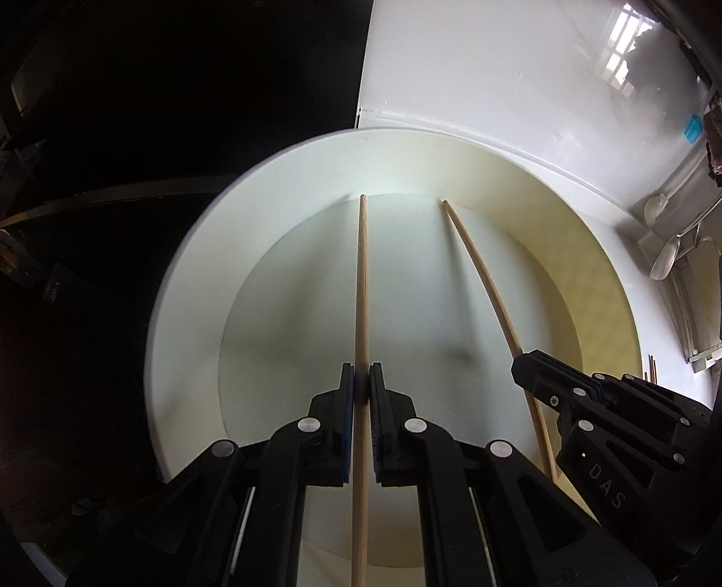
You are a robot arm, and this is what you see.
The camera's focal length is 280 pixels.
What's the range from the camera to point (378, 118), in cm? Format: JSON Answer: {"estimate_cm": 23.5}
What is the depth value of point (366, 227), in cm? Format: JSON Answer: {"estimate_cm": 17.4}
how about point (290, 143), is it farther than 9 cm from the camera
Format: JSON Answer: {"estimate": true}
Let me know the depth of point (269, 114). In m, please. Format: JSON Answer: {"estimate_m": 0.160}
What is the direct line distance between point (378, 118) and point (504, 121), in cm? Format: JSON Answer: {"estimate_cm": 13.5}
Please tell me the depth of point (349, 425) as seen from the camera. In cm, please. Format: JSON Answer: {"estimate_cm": 8.4}
